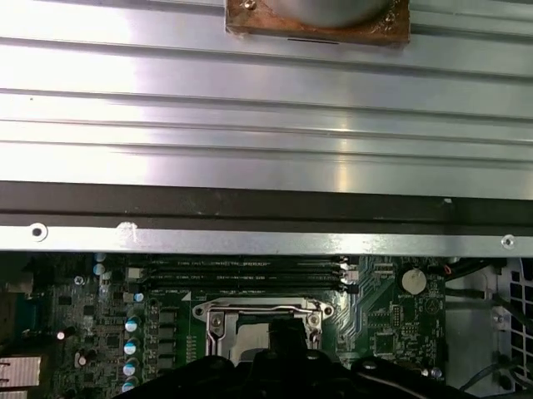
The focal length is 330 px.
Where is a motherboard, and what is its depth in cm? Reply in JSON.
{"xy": [128, 317], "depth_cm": 22.9}
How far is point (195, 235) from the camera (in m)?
0.092
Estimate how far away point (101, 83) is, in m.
0.255
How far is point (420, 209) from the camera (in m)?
0.099
